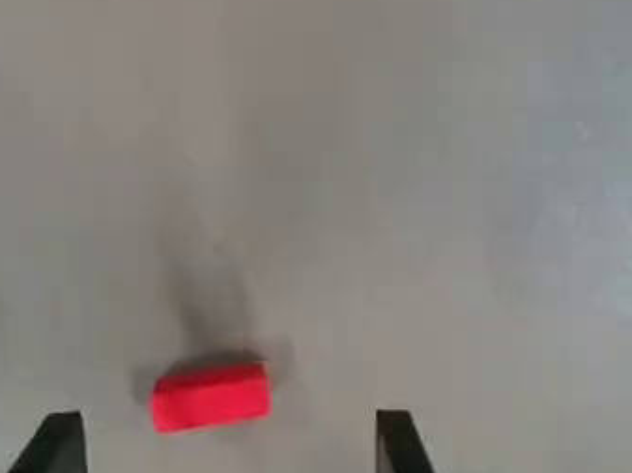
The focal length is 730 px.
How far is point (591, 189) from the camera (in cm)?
19.9
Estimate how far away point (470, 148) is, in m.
0.198
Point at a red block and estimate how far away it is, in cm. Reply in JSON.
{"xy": [225, 395], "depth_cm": 19.3}
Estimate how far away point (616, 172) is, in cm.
19.9
